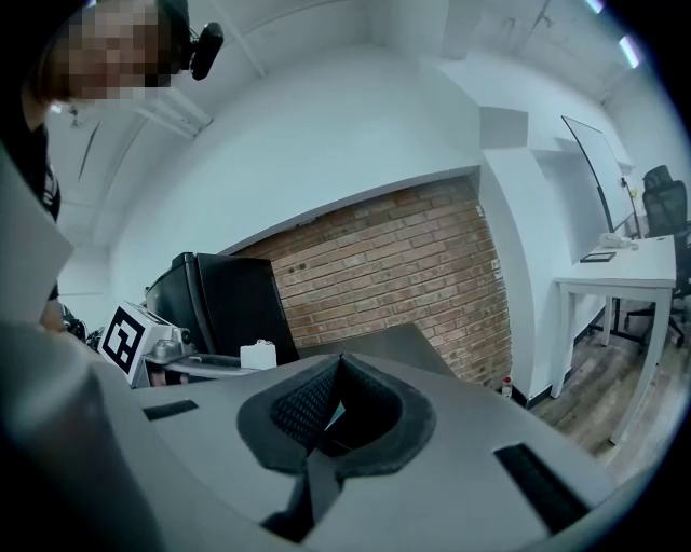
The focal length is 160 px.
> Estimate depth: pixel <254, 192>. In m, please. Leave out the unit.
0.794
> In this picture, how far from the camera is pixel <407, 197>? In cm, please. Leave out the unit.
79.6
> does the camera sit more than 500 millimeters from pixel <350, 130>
yep
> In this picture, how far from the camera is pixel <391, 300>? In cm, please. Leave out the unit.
80.4
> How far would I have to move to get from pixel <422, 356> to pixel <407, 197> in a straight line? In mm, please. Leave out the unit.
754
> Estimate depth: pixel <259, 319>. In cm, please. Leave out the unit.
51.7
